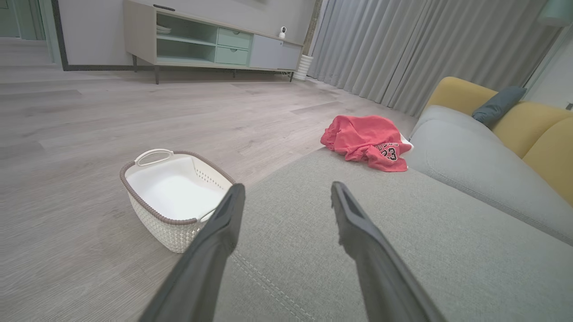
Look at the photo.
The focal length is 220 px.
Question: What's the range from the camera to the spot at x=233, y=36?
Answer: 200.2 cm

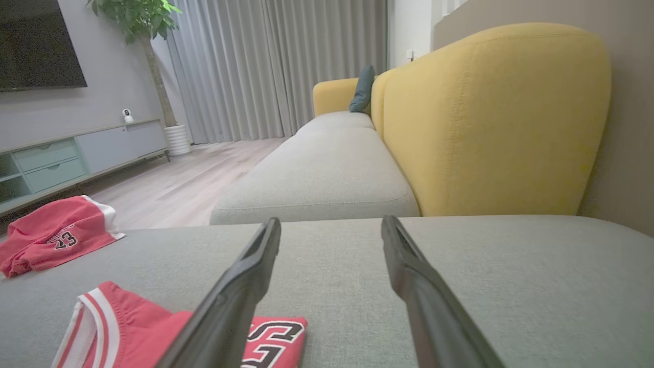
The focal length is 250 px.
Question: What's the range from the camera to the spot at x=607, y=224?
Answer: 39.4 cm

